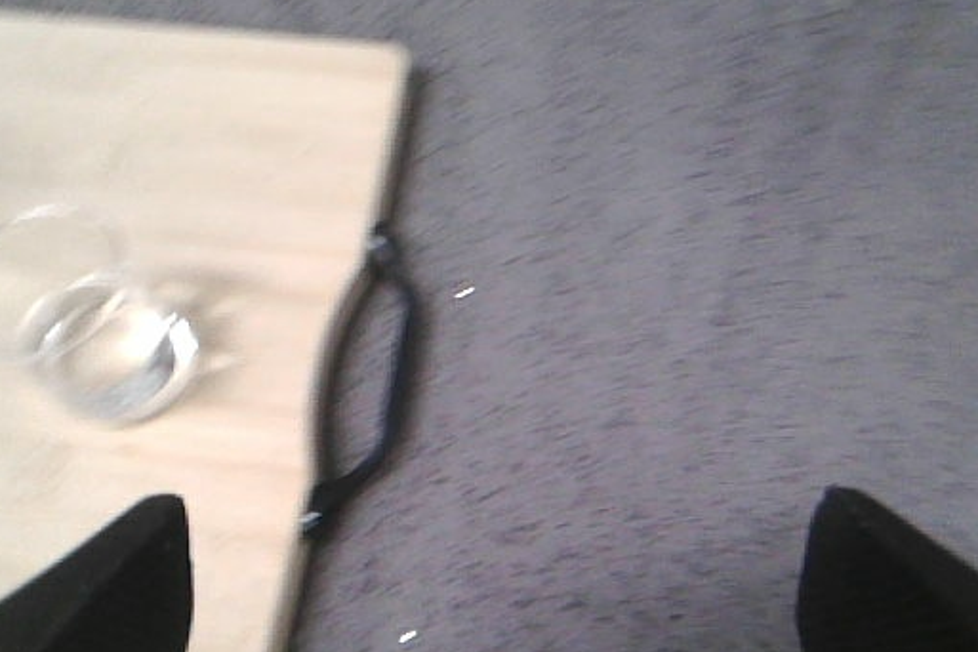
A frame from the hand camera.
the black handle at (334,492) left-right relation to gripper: left
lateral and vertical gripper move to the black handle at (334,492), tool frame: 5 cm to the left, then 8 cm down
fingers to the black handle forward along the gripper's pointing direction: 15 cm
